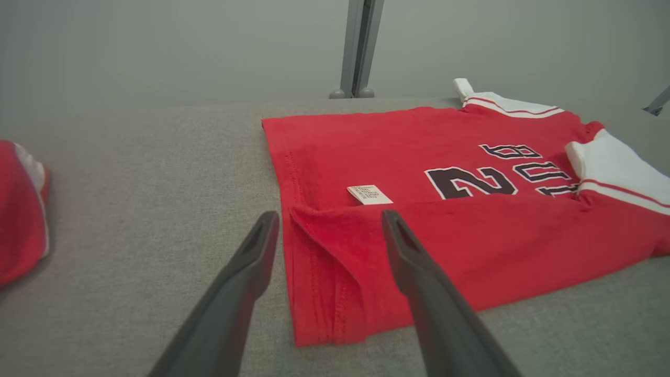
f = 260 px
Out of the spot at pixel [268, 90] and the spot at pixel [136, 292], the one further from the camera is the spot at pixel [268, 90].
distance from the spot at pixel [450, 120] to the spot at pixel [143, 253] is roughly 13.3in
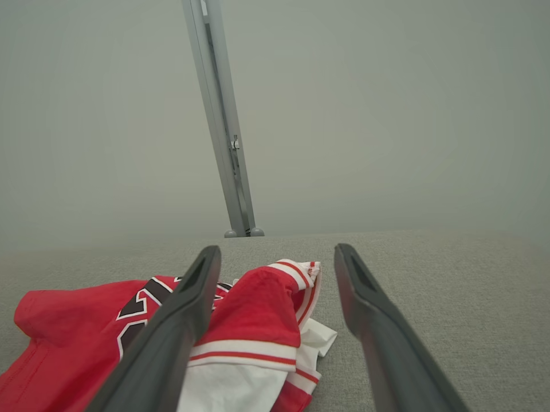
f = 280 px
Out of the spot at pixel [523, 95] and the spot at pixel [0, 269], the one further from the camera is the spot at pixel [523, 95].
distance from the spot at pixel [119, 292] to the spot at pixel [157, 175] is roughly 21.5in
